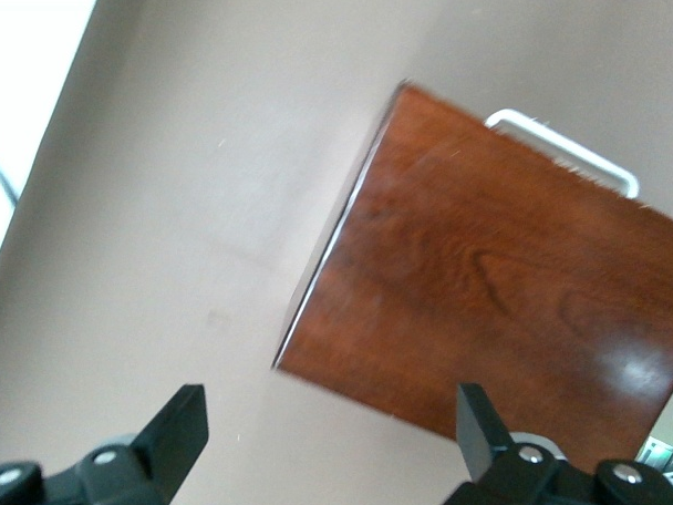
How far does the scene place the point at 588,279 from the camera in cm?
36.0

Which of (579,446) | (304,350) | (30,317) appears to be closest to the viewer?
(304,350)

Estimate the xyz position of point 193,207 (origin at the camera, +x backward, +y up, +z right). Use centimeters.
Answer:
(-54.2, 5.6, -18.0)

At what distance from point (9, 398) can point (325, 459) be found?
0.43 meters

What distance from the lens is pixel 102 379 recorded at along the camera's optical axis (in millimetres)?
565

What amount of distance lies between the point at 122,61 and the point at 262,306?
0.34 meters

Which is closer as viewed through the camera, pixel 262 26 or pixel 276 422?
pixel 262 26

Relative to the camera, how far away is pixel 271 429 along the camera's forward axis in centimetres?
58.3

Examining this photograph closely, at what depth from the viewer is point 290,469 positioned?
0.59 meters

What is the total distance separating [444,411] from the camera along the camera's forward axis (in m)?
0.37

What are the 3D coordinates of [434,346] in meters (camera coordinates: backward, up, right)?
(-0.361, -0.079, 0.083)

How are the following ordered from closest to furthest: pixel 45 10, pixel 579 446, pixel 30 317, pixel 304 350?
pixel 304 350 → pixel 579 446 → pixel 45 10 → pixel 30 317

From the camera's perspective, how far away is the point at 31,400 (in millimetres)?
565

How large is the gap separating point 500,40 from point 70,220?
58.3cm

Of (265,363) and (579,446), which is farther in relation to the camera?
(265,363)

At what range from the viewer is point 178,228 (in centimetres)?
54.4

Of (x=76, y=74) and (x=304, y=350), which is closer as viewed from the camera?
(x=304, y=350)

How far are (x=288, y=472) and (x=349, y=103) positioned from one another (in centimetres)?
50.2

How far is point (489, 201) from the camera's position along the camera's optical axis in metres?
0.35

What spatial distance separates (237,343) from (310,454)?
0.617 feet

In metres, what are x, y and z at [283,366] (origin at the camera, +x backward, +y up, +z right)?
(-0.358, -0.095, -0.044)

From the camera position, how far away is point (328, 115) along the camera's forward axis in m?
0.54

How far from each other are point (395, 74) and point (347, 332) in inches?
13.50
